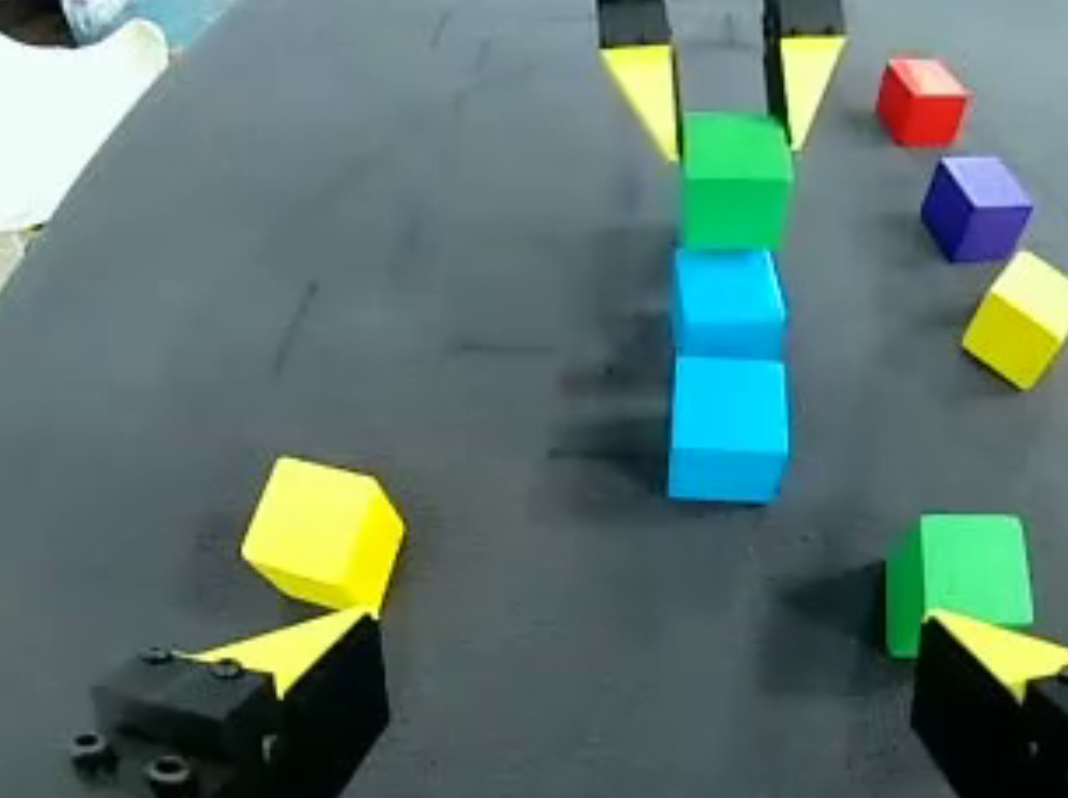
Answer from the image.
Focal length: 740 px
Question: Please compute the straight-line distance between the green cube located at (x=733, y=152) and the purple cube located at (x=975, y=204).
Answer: It comes to 10.3 centimetres.

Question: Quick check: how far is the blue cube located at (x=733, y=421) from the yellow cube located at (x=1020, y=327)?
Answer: ~11.0 centimetres

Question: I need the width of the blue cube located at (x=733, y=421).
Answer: 3.0 centimetres or so.

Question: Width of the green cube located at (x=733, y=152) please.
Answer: It's about 3.2 centimetres across.

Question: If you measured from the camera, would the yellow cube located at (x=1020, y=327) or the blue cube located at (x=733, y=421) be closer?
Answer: I'd say the blue cube.

